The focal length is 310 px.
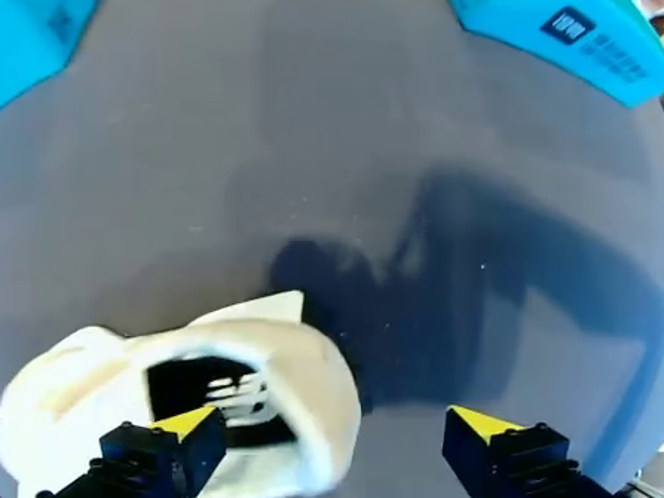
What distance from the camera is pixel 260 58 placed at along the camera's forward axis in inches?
8.43

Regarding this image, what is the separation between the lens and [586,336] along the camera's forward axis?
233 millimetres

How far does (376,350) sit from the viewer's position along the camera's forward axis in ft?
0.664

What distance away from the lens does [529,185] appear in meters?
0.237

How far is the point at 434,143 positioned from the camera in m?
0.226

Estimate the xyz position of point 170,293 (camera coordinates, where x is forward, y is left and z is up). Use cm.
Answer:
(18.8, 10.8, -2.7)

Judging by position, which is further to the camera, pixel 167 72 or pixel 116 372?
pixel 167 72

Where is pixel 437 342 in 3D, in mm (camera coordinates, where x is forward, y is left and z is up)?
(209, -76, -66)

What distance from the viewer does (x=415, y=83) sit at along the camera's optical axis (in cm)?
23.0

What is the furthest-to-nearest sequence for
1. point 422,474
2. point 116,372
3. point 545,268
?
point 545,268
point 422,474
point 116,372

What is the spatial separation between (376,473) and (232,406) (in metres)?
0.132

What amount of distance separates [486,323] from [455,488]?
15.1 cm

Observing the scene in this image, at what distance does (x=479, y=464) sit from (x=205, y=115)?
0.252m

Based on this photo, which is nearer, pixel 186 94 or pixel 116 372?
pixel 116 372

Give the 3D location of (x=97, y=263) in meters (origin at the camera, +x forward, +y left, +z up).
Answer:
(0.181, 0.171, -0.003)

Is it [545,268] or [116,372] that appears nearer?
[116,372]

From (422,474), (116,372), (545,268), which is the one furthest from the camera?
(545,268)

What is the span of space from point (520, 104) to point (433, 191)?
0.157 metres

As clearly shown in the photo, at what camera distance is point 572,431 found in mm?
221

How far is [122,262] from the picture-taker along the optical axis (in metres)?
0.185

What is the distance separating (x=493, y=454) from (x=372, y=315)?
0.143 m

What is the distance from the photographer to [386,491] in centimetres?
19.0

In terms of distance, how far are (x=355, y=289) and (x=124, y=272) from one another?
16.3 cm
